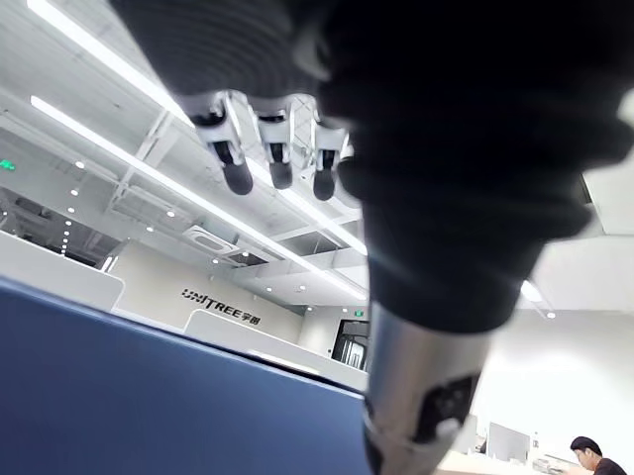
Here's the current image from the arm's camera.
**Find the depth of the surface at 431,342. Answer in centimeters. Roughly is fine.**
7

**How far off is the surface at 431,342 from the surface at 141,400 (centimeters)? Roughly is fine.**
9

**Distance, the surface at 370,344 to the surface at 28,401 (centimeters)? Roughly is fine.**
9

**Check the photo: how much farther is the surface at 269,139 than the surface at 110,387 (centimeters)? Roughly is fine.**
5

**I need the actual distance from the surface at 80,374 to the surface at 110,387, not the on-screen one. Answer in centimeters. Roughly is fine.**
1

**Estimate the camera's range to the surface at 80,374. Answer in centimeters. Roughly is fine.**
9

**How far is the surface at 141,400 from where the picture was taken (centimeters)? Roughly is fine.**
9

